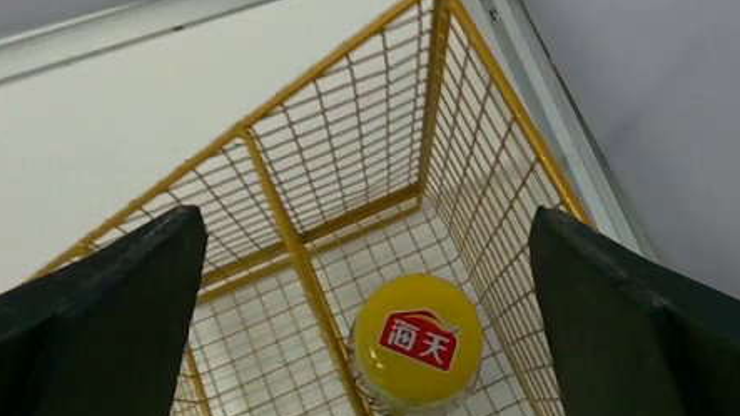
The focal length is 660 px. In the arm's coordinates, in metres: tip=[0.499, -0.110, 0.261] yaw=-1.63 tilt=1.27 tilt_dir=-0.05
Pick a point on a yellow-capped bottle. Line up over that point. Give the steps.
Yellow-capped bottle: pixel (415, 343)
Going straight down, the gripper lands at: (386, 341)
Offset right in the picture ~ 0.011 m
Offset up in the picture ~ -0.022 m
Picture right, in the arm's axes = (cos(yaw), sin(yaw)) = (cos(-1.63), sin(-1.63)) = (-0.059, -0.998)
Picture up, in the arm's axes = (-sin(yaw), cos(yaw)) = (0.998, -0.059)
Move = offset right * picture right + offset up * picture up = 0.011 * (-0.059, -0.998) + (-0.022) * (0.998, -0.059) = (-0.023, -0.010) m
Goal = tip + move = (0.499, -0.110) + (-0.023, -0.010) = (0.476, -0.120) m
Distance to move = sqrt((-0.023)**2 + (-0.010)**2) = 0.025 m
Lined up to begin with (within 0.02 m)? 0.025 >= 0.02, so no
